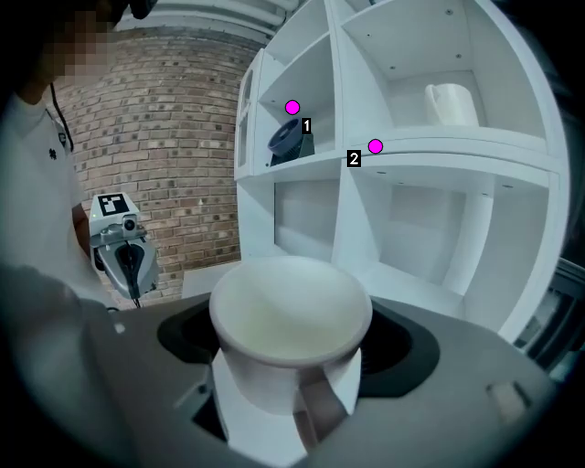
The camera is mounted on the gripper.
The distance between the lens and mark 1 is 49.0 cm.
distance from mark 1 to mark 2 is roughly 55.1 cm
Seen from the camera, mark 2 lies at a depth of 15.8 cm.
